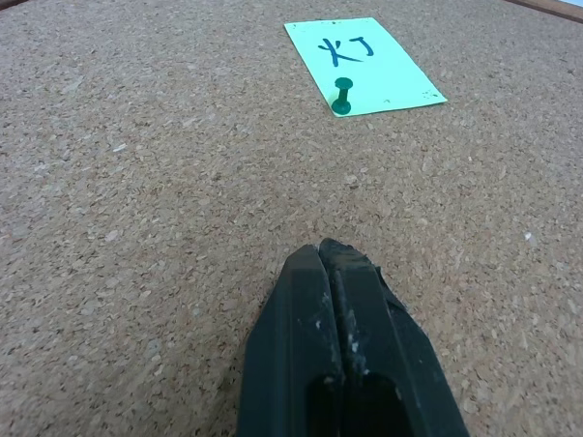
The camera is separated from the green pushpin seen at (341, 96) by 14.5 cm.
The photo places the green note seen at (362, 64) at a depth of 17.2 cm.
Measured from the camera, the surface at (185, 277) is 9.9 cm away.
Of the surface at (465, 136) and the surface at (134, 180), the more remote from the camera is the surface at (465, 136).
